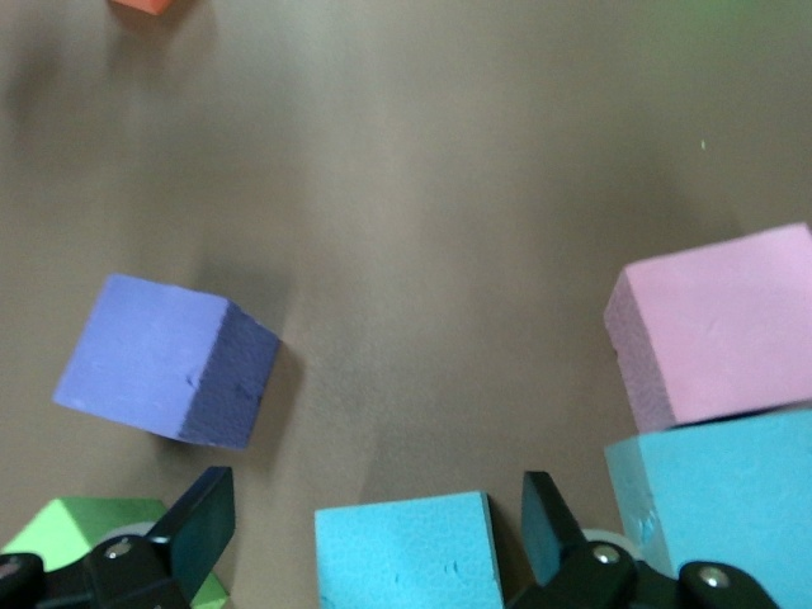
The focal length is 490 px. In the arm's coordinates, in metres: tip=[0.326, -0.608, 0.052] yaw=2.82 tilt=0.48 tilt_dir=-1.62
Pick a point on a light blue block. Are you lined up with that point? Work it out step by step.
Light blue block: pixel (406, 555)
Going straight down, the gripper lands at: (379, 496)
Error right in the picture: about 0.009 m
Error up in the picture: about -0.018 m
Picture right, in the arm's axes = (cos(yaw), sin(yaw)) = (cos(2.82), sin(2.82)) = (-0.949, 0.316)
Picture up, in the arm's axes = (-sin(yaw), cos(yaw)) = (-0.316, -0.949)
Move = error right * picture right + error up * picture up = 0.009 * (-0.949, 0.316) + (-0.018) * (-0.316, -0.949) = (-0.003, 0.020) m
Target = tip + move = (0.326, -0.608) + (-0.003, 0.020) = (0.323, -0.588) m
Length of the move = sqrt((-0.003)^2 + 0.020^2) = 0.02022 m
Lined up (within 0.02 m)? 0.02022 >= 0.02, so no
